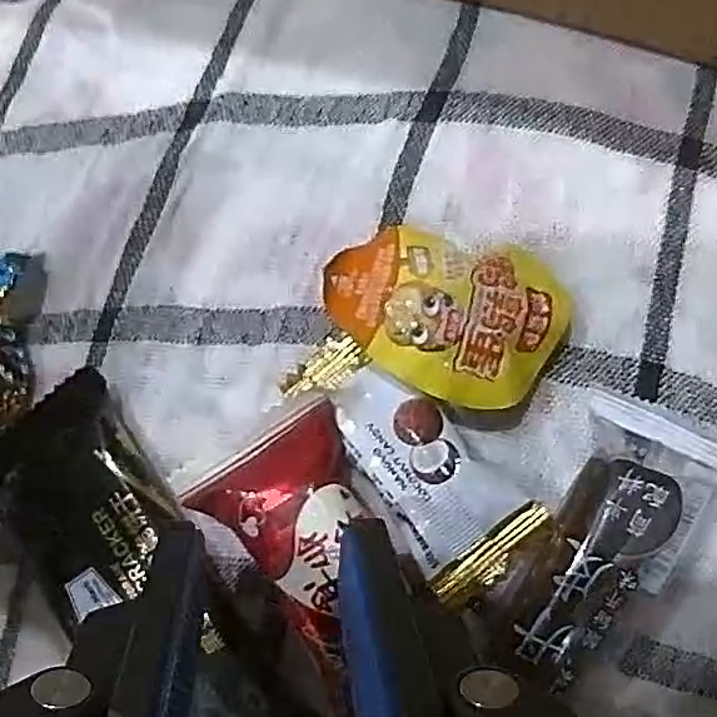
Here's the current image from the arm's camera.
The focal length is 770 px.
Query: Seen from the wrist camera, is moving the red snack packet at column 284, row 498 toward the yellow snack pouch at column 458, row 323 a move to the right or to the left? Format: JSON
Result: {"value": "right"}
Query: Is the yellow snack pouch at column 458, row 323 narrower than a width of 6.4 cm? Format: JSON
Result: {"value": true}
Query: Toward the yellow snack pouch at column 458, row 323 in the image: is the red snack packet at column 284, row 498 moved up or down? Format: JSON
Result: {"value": "up"}
